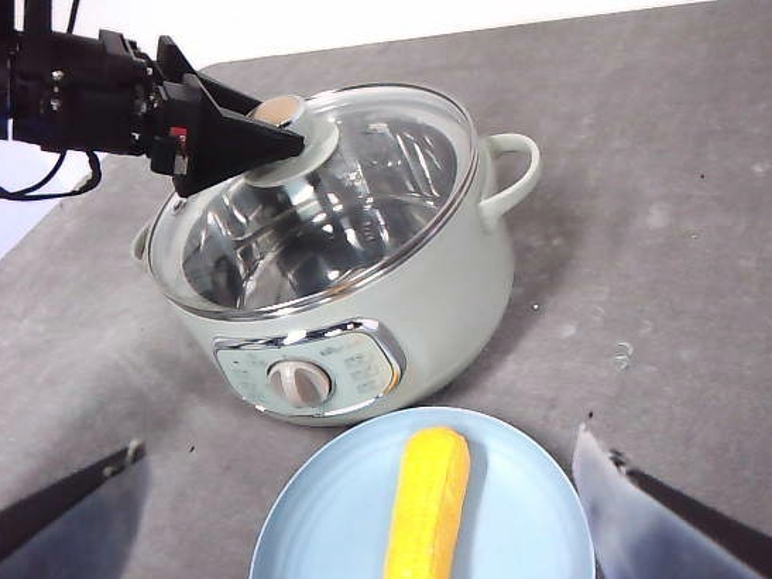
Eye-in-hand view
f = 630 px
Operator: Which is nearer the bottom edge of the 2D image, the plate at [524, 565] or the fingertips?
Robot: the plate at [524, 565]
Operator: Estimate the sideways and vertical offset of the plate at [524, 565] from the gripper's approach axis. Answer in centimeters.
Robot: right by 8.7, down by 17.3
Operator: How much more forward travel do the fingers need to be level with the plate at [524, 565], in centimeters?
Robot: 16.8
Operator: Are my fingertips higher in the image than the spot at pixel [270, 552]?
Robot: yes
